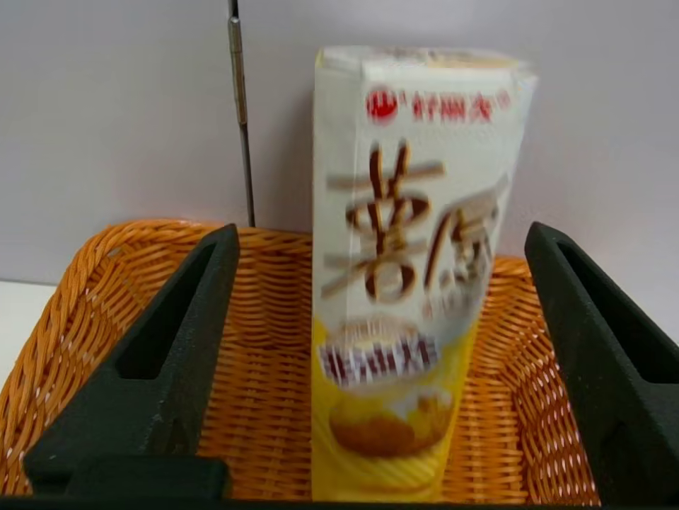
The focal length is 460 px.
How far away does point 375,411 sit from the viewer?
162 millimetres

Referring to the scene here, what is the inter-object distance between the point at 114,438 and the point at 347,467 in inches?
5.33

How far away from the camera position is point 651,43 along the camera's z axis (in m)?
0.186

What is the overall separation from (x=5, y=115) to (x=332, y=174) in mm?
196

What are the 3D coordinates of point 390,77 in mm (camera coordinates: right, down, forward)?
(12, -42, 110)

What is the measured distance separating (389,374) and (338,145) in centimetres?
7.8

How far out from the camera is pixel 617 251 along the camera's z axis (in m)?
0.280

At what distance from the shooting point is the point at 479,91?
113mm

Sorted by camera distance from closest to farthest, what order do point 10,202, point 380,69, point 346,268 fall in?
point 380,69
point 346,268
point 10,202

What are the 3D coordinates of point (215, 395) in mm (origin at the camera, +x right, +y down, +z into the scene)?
(-77, 87, 283)

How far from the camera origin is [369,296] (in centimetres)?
13.9

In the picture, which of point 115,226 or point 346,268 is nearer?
point 346,268

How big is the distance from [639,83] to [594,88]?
1.9 cm

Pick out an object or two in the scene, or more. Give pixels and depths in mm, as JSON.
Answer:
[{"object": "carton", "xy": [404, 268], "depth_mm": 135}, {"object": "orange basket", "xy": [62, 319], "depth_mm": 220}]

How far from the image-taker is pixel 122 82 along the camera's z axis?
0.683ft

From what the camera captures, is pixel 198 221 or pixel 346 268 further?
pixel 198 221

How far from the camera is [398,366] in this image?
0.152 m

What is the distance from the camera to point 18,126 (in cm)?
22.9
